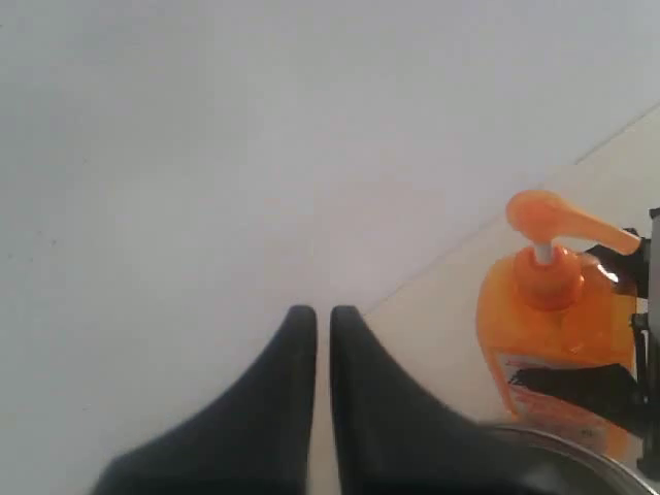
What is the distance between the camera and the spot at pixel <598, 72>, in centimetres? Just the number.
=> 73.7
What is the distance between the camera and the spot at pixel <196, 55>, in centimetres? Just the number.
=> 40.8
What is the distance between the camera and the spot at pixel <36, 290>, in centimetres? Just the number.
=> 39.4
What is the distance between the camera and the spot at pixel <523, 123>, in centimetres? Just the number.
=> 69.0
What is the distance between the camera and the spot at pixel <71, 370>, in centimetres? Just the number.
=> 42.5
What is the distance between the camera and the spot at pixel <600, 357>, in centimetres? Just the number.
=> 30.4
